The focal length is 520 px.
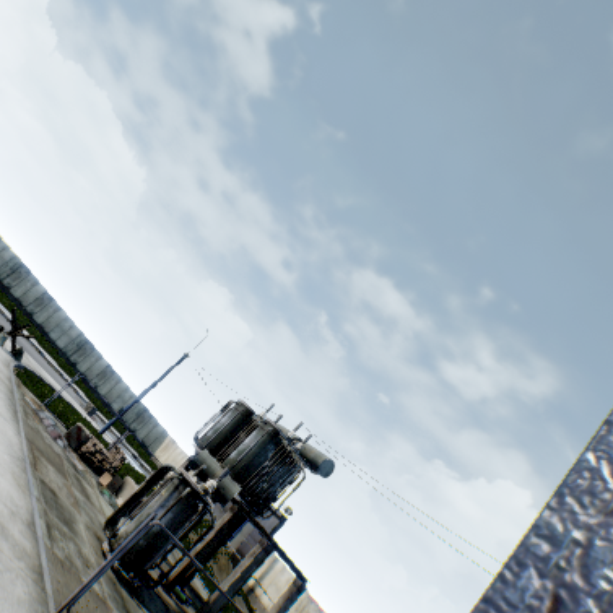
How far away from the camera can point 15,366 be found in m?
24.9

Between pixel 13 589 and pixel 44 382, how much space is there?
79.1 feet

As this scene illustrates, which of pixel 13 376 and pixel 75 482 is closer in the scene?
pixel 75 482

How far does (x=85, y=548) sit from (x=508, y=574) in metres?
14.4

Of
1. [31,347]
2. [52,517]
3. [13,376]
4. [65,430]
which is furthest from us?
[31,347]

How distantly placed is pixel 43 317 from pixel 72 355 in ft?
17.4

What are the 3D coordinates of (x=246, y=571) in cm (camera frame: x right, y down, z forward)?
(-206, 809, 1700)

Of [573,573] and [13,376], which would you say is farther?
[13,376]

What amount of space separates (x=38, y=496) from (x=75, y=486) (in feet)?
15.3

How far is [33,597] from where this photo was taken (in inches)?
337

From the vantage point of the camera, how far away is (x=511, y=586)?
123 centimetres

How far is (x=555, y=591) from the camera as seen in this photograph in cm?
119

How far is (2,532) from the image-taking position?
9198mm

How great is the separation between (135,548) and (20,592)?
6.27m

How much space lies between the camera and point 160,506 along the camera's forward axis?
14.7 metres

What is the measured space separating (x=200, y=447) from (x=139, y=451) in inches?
1277

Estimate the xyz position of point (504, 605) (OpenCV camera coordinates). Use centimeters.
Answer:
(39, 60, 121)

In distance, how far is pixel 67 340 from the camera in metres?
54.6

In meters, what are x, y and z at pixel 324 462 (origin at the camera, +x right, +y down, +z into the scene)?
(0.47, 6.29, 22.63)

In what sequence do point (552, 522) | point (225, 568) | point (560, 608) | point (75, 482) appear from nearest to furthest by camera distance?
point (560, 608) < point (552, 522) < point (75, 482) < point (225, 568)

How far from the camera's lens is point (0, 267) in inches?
1958

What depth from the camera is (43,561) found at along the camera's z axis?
32.8 ft

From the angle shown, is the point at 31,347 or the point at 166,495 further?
the point at 31,347
